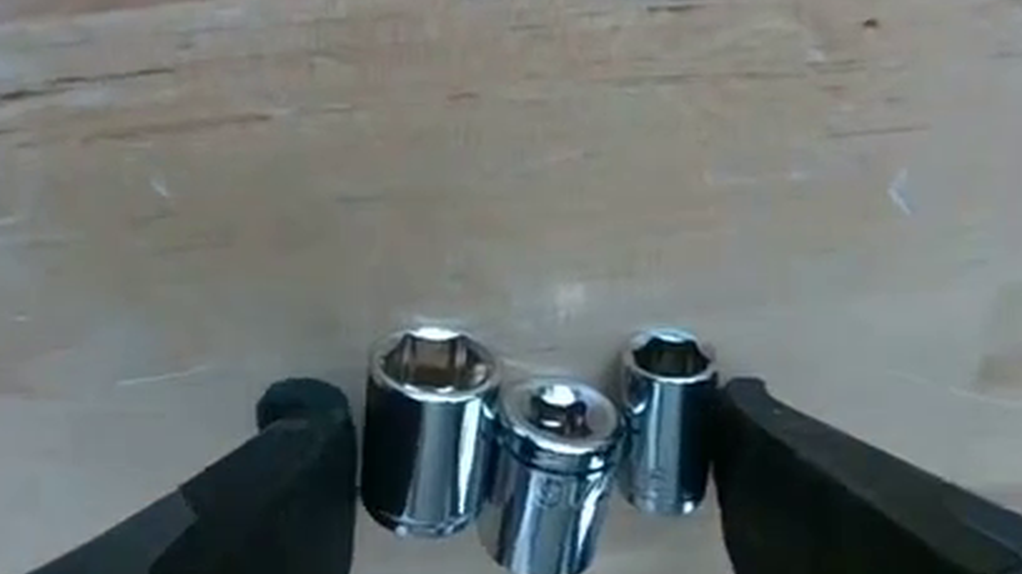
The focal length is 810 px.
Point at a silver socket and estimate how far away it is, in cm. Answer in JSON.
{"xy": [432, 367], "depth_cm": 9.6}
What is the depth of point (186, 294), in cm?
9.3
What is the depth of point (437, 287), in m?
0.094
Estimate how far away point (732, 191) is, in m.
0.091
